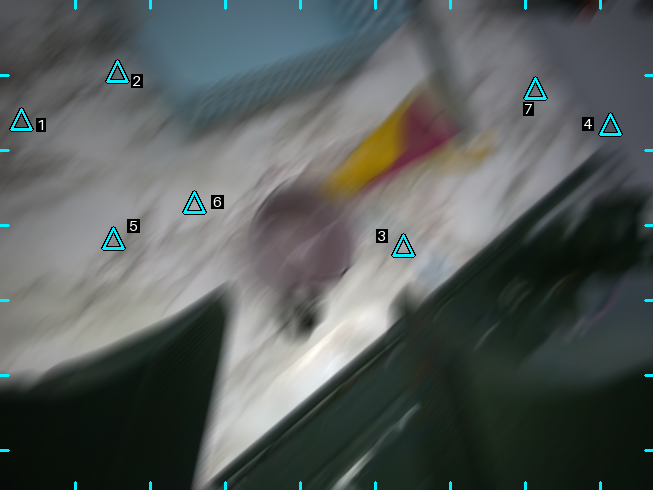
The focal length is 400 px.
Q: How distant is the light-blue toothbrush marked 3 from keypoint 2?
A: I'd say 34.7 centimeters.
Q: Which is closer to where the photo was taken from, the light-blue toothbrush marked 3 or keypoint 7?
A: The light-blue toothbrush marked 3 is closest.
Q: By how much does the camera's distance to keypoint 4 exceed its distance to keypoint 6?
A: Around 30.8 centimeters deeper.
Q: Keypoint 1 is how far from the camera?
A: Depth: 33.6 centimeters.
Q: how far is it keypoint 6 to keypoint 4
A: I get 71.3 centimeters.
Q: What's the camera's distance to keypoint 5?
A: Estimated at 34.4 centimeters.
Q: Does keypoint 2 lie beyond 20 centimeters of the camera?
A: Yes.
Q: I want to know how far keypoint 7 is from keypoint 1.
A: 71.4 centimeters
